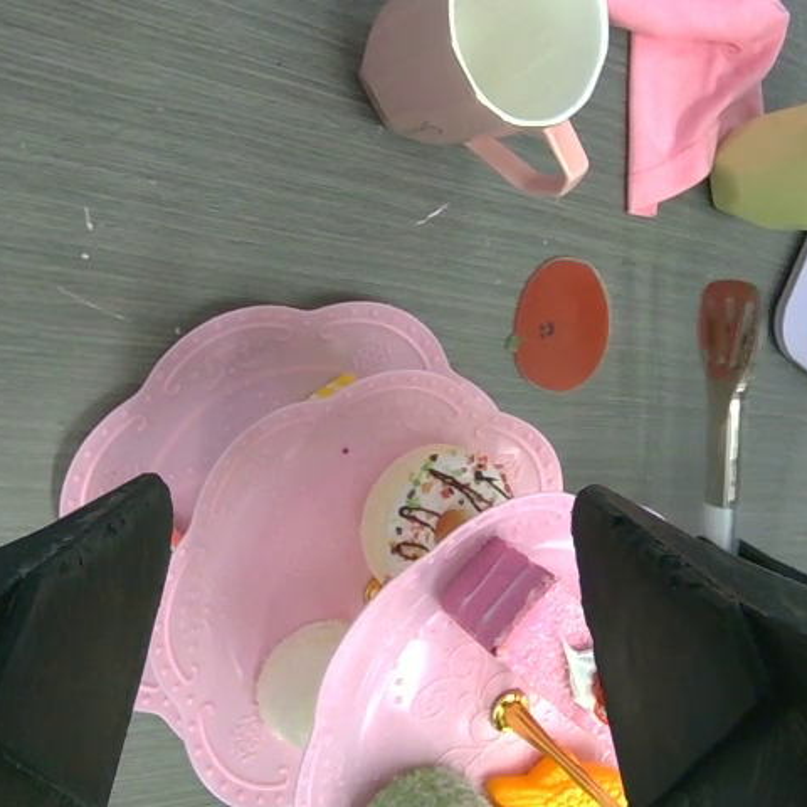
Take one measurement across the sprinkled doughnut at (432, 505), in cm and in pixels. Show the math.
True span ~ 6.3 cm
Edge pixels: (362, 540), (486, 456)
Apparent span = sqrt((486 - 362)**2 + (540 - 456)**2) = 150 px
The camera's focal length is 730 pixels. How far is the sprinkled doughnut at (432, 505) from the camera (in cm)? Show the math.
Distance = focal length * true span / apparent span = 730 * 6.3 / 150 = 30.7 cm
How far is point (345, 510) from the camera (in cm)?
31.1
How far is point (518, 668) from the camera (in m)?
0.191
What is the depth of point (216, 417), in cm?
38.2
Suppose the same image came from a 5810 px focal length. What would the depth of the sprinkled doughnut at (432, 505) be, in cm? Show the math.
Distance = focal length * true span / apparent span = 5810 * 6.3 / 150 = 244.0 cm
